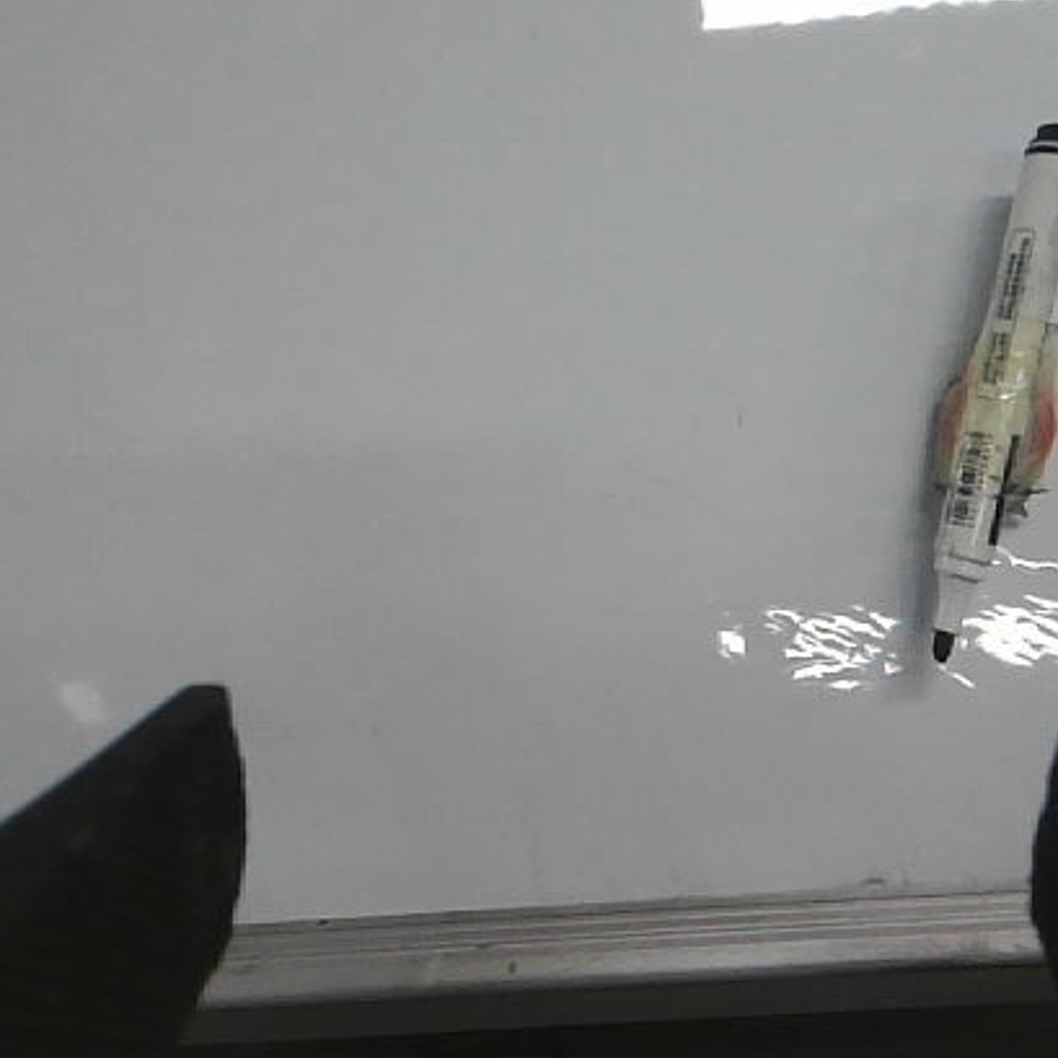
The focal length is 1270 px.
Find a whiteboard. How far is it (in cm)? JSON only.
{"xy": [397, 332], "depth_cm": 34.0}
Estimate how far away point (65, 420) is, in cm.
33.6
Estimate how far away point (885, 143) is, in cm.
34.5
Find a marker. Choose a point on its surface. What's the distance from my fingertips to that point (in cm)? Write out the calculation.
Where the fingertips would meet: at (644, 784), depth ~ 11.6 cm
Marker: at (989, 487), depth ~ 31.1 cm
Ahead = object depth - fingertip depth = 31.1 - 11.6 = 19.5 cm
Right of the fingertips ~ 8.3 cm
Down from the fingertips ~ -1.7 cm
Straight-line distance = sqrt(ahead**2 + right**2 + down**2) = sqrt(19.5**2 + 8.3**2 + (-1.7)**2) = 21.3 cm
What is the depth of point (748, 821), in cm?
32.9
